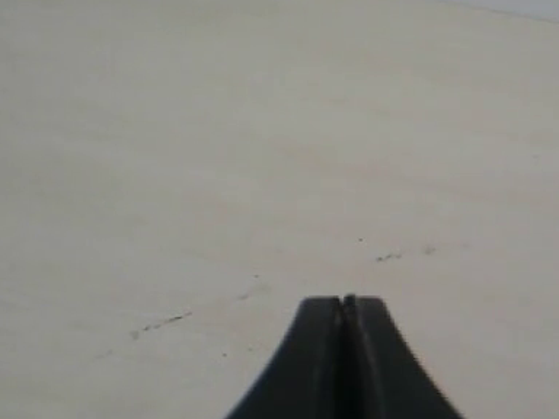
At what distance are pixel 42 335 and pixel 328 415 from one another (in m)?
0.26

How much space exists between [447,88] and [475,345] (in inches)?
9.28

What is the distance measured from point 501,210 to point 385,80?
14.9 centimetres

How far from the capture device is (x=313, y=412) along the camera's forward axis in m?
0.08

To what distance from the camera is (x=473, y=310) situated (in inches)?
13.66

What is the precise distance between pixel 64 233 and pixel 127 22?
230 millimetres

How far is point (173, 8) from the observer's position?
1.864 ft

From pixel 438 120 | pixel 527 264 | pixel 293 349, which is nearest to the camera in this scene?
pixel 293 349

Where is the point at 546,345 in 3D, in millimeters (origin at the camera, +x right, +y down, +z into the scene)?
(126, 64, 334)

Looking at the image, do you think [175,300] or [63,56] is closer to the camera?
[175,300]

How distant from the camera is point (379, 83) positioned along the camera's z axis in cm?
50.6

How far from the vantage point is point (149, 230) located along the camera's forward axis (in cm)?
37.5

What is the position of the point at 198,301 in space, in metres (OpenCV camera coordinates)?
(-0.037, 0.043, 0.341)

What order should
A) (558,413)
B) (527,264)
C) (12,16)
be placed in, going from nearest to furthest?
(558,413) < (527,264) < (12,16)

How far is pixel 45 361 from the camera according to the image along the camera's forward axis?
1.025ft

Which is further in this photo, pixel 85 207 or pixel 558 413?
pixel 85 207

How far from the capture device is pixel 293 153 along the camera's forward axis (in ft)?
1.42

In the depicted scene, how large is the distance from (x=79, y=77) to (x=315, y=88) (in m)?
0.16

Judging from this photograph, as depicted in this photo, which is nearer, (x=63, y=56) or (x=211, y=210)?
(x=211, y=210)

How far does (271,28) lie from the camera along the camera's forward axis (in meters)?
0.56

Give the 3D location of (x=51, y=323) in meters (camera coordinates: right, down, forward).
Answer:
(-0.098, 0.049, 0.327)

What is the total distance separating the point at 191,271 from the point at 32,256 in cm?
7.5

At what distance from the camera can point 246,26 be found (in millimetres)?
555
